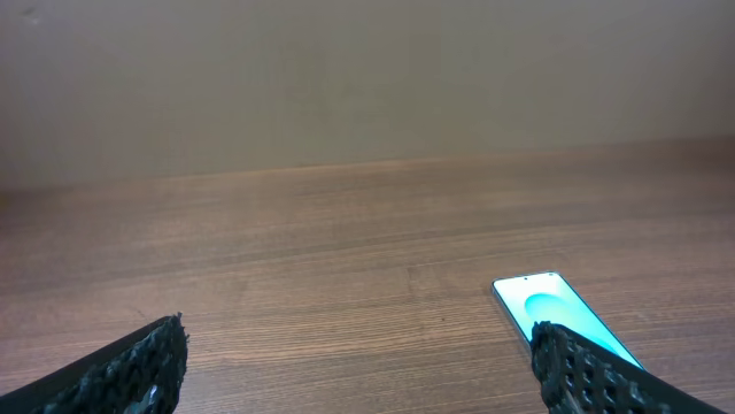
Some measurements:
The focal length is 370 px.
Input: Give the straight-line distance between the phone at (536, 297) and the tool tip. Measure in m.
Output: About 0.282 metres
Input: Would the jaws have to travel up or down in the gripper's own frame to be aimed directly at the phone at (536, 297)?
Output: Down
